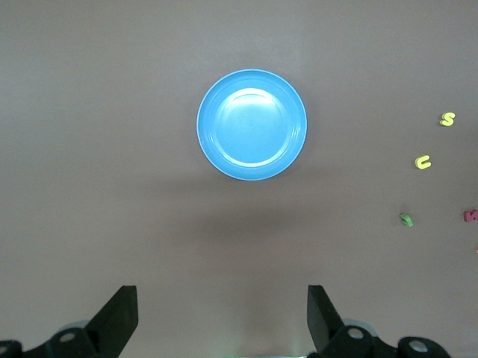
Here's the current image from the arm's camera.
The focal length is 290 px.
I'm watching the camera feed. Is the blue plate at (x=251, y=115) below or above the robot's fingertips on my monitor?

above

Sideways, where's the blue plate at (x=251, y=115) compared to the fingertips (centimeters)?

2.8 centimeters right

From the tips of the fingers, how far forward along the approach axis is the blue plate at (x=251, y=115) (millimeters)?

383 millimeters

